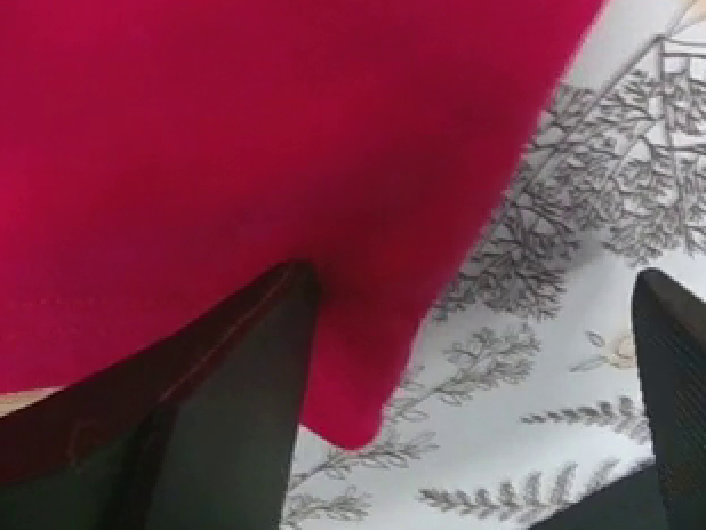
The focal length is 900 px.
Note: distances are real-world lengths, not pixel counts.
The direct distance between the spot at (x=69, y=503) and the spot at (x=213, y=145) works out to 7 centimetres.
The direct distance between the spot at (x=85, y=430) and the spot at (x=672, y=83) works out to 10 centimetres.
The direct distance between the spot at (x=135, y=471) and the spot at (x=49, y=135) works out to 6 centimetres.
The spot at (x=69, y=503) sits 7 centimetres from the camera.
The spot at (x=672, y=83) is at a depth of 14 centimetres.
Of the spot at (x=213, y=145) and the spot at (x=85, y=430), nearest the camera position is the spot at (x=85, y=430).
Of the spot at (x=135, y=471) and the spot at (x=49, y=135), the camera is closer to the spot at (x=135, y=471).
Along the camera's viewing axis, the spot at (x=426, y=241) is 15 centimetres out.
